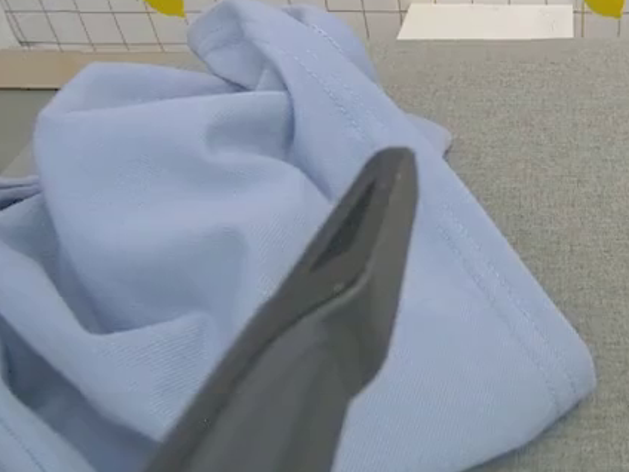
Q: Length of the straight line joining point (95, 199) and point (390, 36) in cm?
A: They're about 75.1 cm apart.
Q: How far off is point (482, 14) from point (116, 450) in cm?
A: ~74.3 cm
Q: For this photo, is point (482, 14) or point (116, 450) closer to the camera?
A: Point (116, 450), I think.
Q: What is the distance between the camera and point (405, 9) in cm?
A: About 89.6 cm.
